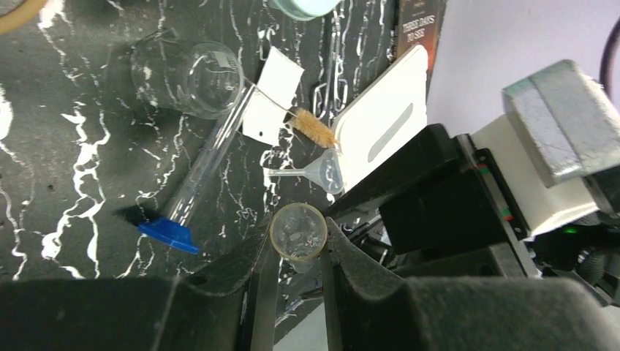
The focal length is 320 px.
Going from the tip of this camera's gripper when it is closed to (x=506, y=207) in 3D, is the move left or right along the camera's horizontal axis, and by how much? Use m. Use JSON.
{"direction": "right", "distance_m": 0.104}

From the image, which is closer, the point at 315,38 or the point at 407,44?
the point at 315,38

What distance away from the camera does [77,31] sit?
20.3cm

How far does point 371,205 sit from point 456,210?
49 millimetres

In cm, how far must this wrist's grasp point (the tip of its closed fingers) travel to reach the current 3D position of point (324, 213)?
5.8

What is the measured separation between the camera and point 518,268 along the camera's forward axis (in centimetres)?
14.5

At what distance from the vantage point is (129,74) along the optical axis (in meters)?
0.235

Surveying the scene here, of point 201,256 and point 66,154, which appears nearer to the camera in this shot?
point 66,154

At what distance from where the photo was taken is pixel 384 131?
56.7cm

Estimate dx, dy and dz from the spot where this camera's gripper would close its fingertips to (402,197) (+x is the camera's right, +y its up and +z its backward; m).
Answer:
(0.062, 0.006, -0.043)

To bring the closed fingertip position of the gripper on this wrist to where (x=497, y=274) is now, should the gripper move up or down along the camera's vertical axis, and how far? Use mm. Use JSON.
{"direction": "down", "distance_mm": 27}

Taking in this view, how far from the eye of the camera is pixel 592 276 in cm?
21.1

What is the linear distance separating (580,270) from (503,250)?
11.7 centimetres

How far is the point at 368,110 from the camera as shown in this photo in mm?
513

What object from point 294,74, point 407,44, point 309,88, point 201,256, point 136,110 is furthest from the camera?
point 407,44

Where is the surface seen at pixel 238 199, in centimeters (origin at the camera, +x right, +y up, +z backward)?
(-7.5, -2.4, -36.3)

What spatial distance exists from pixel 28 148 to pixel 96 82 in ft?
0.199

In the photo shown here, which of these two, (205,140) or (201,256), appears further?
(201,256)

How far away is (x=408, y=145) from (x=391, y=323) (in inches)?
6.09

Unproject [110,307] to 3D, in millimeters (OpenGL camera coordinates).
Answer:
(-20, -13, -32)

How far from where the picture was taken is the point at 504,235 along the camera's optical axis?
15.0cm

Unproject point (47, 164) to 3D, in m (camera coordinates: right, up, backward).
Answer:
(-0.174, 0.009, -0.212)

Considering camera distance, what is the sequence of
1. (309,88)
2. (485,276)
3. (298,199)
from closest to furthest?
1. (485,276)
2. (309,88)
3. (298,199)

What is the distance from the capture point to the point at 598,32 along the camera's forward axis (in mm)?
564

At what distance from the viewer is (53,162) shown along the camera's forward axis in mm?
214

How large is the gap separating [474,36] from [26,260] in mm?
818

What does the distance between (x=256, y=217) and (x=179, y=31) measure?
0.732 ft
